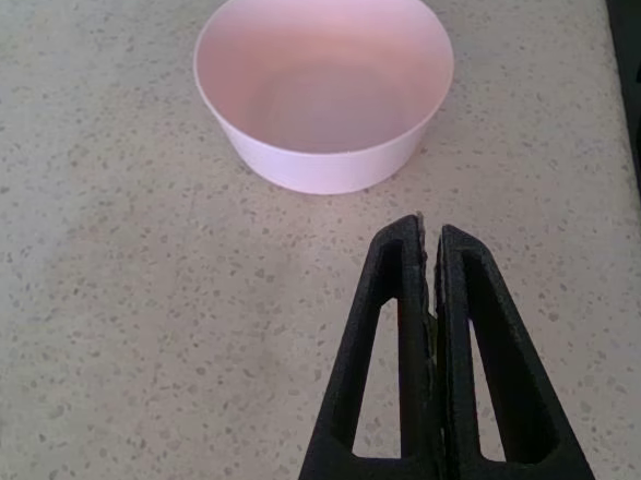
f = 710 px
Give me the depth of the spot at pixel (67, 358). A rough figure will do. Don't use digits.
thirty-one centimetres
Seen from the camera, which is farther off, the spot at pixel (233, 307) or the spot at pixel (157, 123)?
the spot at pixel (157, 123)
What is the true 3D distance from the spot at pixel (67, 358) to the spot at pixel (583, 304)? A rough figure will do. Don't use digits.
twenty-three centimetres
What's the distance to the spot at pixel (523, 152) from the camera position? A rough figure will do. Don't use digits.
thirty-seven centimetres
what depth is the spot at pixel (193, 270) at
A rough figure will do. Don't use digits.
thirty-four centimetres
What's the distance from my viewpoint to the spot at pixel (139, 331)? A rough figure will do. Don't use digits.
thirty-two centimetres
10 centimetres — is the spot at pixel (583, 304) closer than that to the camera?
no
